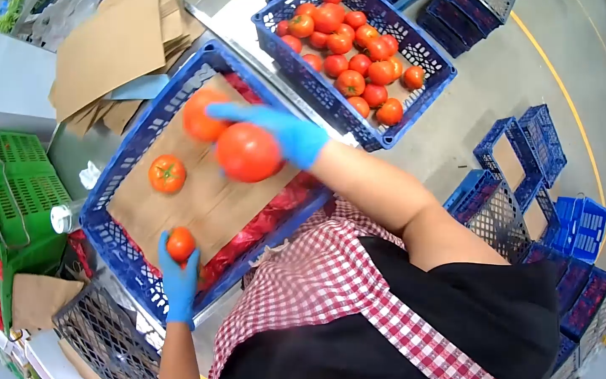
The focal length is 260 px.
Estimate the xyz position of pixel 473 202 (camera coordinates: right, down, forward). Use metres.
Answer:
(0.936, 0.080, 1.205)

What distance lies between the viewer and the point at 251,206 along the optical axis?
494 mm

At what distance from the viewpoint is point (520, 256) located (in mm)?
1115

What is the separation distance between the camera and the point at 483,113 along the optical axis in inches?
52.46

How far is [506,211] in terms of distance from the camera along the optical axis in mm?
1060

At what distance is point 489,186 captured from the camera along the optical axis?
1188mm

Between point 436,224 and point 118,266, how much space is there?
0.60 meters

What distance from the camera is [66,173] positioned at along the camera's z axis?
0.56 m

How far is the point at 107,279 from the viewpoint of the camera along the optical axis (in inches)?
24.75

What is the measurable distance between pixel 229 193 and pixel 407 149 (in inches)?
46.65

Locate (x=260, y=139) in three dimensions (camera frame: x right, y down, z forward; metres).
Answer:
(-0.046, -0.054, 0.277)

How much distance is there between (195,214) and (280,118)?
30.7 centimetres

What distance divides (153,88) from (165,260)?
0.42m

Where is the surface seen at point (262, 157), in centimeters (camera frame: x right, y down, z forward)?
(-4.5, -3.5, 28.3)

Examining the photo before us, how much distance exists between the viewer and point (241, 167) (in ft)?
0.93

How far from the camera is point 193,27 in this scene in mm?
518
